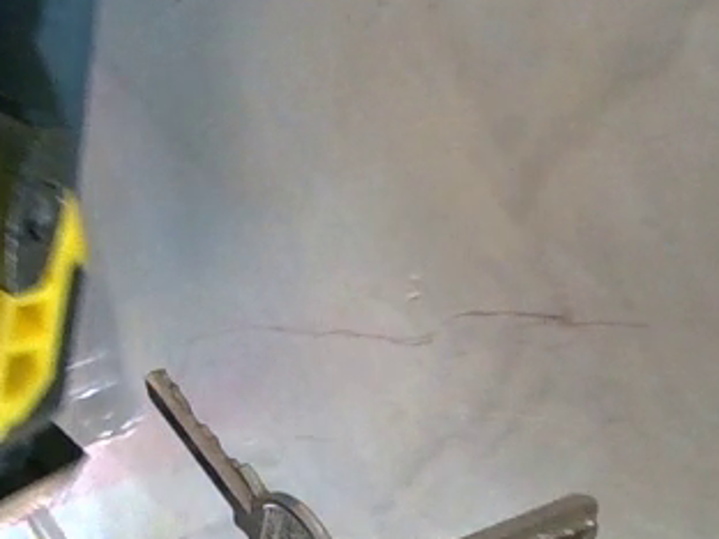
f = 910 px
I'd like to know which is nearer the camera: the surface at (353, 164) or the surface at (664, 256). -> the surface at (664, 256)
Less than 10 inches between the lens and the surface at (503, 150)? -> yes
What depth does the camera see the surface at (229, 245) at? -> 8.8 inches
